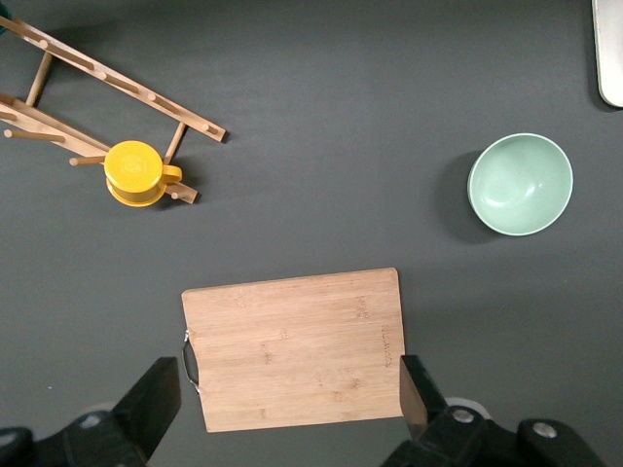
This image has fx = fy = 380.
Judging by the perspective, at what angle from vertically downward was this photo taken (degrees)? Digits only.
8
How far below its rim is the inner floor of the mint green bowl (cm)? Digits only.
4.3
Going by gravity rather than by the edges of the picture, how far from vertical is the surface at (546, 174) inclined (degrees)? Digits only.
42
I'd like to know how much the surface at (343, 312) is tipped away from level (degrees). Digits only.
1
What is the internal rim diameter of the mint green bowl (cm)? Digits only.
12.0
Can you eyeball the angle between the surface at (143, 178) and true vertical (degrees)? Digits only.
64
